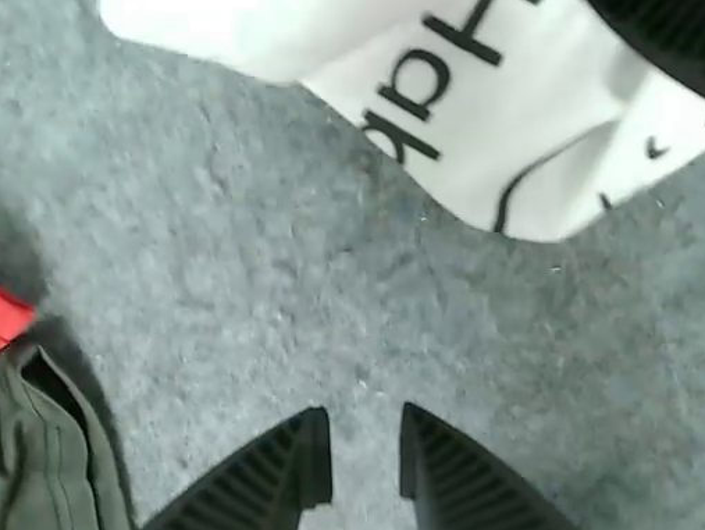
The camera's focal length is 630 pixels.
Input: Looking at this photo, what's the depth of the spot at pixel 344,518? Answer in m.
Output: 0.243
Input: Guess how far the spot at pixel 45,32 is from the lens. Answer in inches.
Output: 8.5
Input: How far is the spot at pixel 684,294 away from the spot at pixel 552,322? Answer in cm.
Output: 4.5
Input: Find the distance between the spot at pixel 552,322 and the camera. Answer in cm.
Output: 22.2
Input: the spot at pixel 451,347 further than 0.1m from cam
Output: Yep.
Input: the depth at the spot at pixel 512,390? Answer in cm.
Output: 22.9
